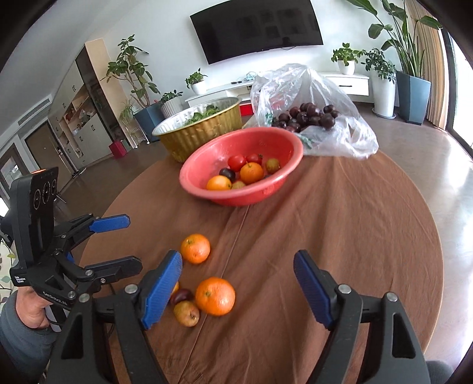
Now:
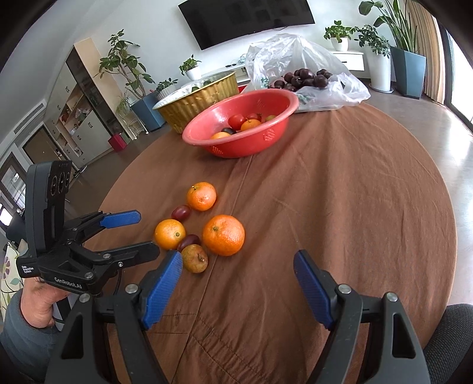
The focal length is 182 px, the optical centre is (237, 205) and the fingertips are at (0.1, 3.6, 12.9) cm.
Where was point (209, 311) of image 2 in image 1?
[199, 360]
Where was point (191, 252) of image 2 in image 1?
[184, 311]
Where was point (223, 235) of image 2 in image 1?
[214, 300]
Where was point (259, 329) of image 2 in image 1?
[242, 379]
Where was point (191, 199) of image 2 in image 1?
[184, 252]
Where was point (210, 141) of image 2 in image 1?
[207, 194]
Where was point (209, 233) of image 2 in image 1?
[201, 296]
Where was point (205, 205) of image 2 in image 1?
[199, 259]
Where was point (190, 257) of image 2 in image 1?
[183, 315]
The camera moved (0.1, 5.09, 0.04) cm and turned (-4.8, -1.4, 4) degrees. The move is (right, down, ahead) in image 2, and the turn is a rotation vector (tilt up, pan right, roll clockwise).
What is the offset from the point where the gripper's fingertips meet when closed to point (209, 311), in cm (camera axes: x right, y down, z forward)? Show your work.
Same point in image 1: (199, 360)
Lens distortion: too large to triangulate
Depth: about 14.3 cm
Right of the camera: about -2.5 cm
Down from the camera: about 9.6 cm
From the fingertips = (right, down, depth) - fingertips = (-2.5, 9.6, 14.3) - (0.1, 3.6, 12.9) = (-2.6, 6.0, 1.4) cm
Is that point where the fingertips would close? no
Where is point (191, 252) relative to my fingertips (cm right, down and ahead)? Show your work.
Same point in image 1: (184, 311)
Lens distortion: too large to triangulate
Depth: about 16.3 cm
Right of the camera: about -4.3 cm
Down from the camera: about 4.4 cm
From the fingertips = (right, down, depth) - fingertips = (-4.3, 4.4, 16.3) - (0.1, 3.6, 12.9) = (-4.4, 0.8, 3.4) cm
Is that point where the fingertips would close? no
